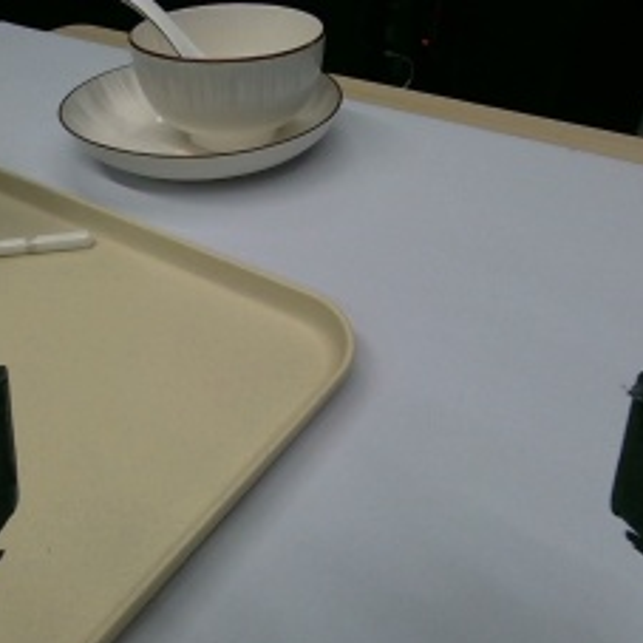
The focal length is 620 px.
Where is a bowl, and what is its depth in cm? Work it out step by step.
Pixel: (228, 94)
Edges: (137, 76), (321, 76)
Apparent size = 321 - 137 = 184 px
Real size ≈ 10.7 cm
Depth = focal length · real size / apparent size = 620 · 10.7 / 184 = 36.1 cm
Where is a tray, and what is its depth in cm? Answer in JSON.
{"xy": [174, 358], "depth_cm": 25.6}
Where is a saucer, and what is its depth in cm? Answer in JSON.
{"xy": [111, 120], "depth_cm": 41.4}
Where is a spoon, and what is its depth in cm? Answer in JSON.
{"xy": [179, 38], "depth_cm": 37.4}
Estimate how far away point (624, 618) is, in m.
0.172
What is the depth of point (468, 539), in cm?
19.3
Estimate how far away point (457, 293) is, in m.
0.283
